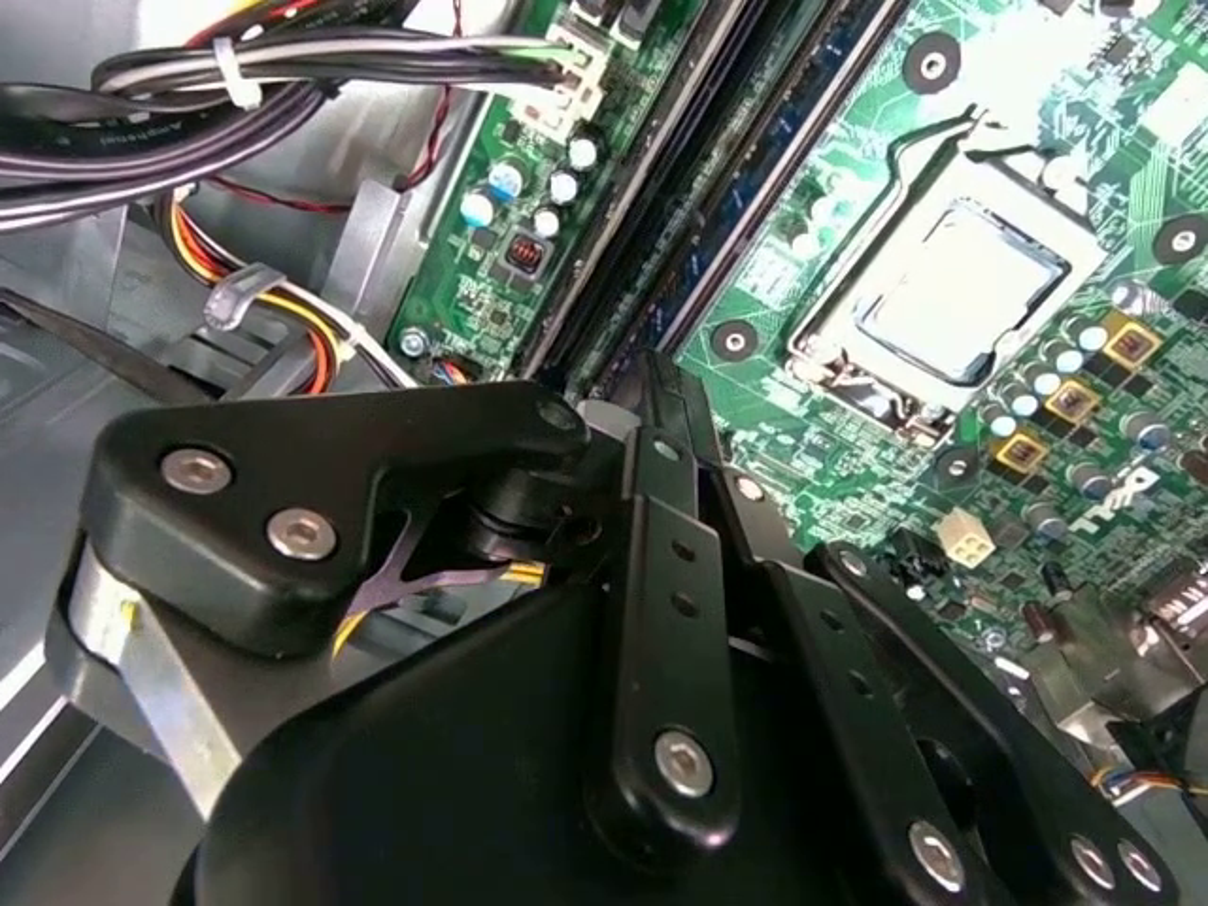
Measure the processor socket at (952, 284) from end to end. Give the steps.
Real size ≈ 7.2 cm
Edge pixels: (877, 419), (1029, 149)
Apparent size = √((1029 - 877)² + (419 - 149)²) = 310 px
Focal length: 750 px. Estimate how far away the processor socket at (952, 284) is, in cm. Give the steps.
Distance = focal length · real size / apparent size = 750 · 7.2 / 310 = 17.4 cm
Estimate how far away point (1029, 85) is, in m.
0.16
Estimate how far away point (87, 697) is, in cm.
8.2
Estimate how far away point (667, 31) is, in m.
0.16
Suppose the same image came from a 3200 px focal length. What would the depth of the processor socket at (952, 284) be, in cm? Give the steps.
Distance = focal length · real size / apparent size = 3200 · 7.2 / 310 = 74.3 cm
